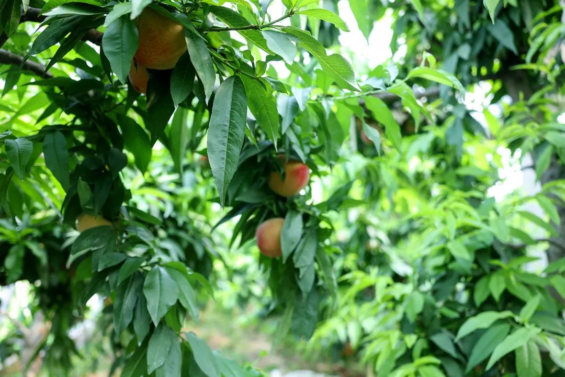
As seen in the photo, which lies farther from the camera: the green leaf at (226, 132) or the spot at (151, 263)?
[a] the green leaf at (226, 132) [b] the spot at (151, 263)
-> [b]
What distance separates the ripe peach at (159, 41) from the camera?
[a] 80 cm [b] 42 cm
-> [a]
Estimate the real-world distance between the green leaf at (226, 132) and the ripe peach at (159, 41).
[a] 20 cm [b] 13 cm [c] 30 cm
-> [b]
